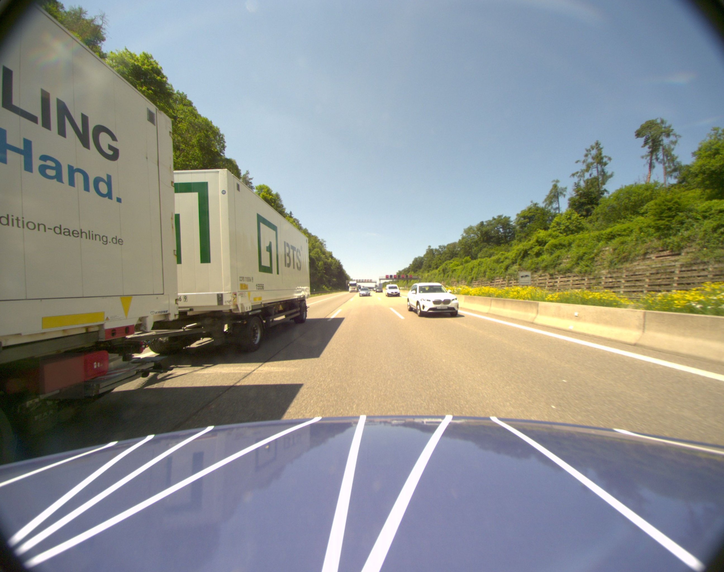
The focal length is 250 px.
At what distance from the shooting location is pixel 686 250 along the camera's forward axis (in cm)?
2381

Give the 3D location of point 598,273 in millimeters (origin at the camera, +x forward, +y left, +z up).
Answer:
(32129, -29733, 1969)

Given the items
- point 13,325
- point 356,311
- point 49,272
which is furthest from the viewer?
point 356,311

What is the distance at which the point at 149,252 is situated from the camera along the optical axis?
3.25 meters

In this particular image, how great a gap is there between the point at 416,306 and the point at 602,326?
7544 millimetres

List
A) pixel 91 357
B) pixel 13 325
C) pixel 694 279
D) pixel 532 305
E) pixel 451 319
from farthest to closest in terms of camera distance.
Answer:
pixel 694 279 > pixel 451 319 > pixel 532 305 > pixel 91 357 > pixel 13 325

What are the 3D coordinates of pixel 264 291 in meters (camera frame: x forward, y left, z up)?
(6.93, 2.70, -0.07)

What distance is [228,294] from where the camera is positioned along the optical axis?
518 cm

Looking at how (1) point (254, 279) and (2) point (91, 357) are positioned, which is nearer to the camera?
(2) point (91, 357)

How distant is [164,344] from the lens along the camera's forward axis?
186 inches

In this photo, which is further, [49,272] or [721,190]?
[721,190]

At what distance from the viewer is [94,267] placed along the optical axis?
8.49 feet

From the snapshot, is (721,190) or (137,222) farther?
(721,190)

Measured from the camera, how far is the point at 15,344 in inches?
78.5

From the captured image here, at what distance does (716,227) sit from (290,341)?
1425 inches

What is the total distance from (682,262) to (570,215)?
88.3 feet

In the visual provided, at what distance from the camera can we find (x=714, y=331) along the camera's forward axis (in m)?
4.58

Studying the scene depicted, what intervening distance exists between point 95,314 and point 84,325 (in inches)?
5.4

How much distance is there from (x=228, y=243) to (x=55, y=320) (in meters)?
3.16

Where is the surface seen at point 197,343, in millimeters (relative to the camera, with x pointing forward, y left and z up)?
(6405, 4182, -1389)

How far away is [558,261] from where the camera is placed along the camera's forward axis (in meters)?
39.5

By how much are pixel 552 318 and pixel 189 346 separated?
11.0m

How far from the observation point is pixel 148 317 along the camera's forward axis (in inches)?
126
